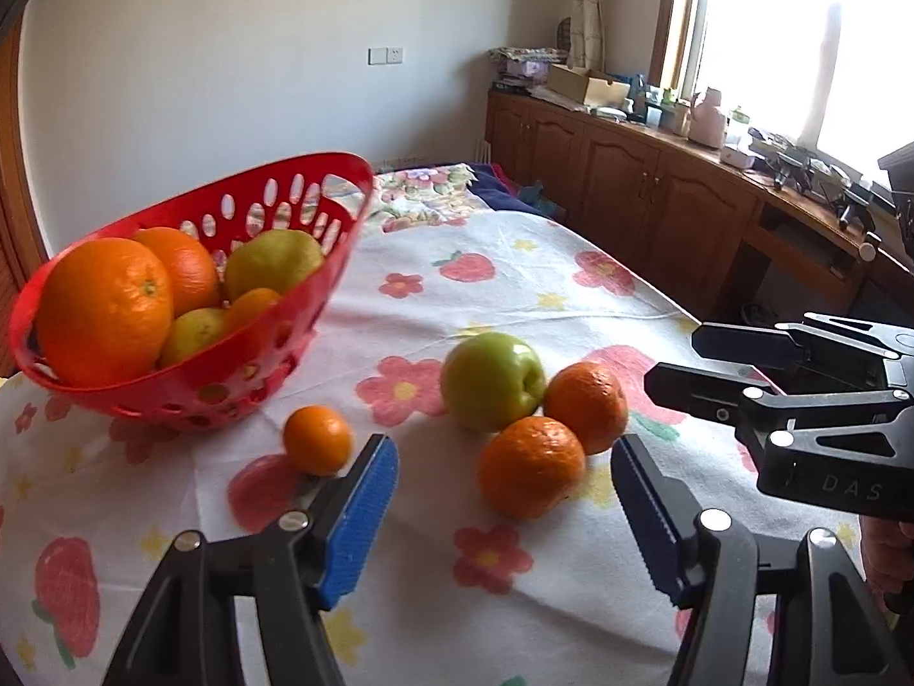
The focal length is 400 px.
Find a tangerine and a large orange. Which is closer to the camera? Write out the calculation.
Tangerine: pixel (188, 261), depth: about 18.3 cm
Large orange: pixel (534, 462), depth: about 14.8 cm
Compare the depths: 14.8 < 18.3
Closer: large orange
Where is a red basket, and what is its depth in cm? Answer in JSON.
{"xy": [216, 387], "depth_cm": 12.8}
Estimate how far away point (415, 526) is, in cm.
16.0
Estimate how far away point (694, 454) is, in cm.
20.4
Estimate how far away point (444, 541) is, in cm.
15.7
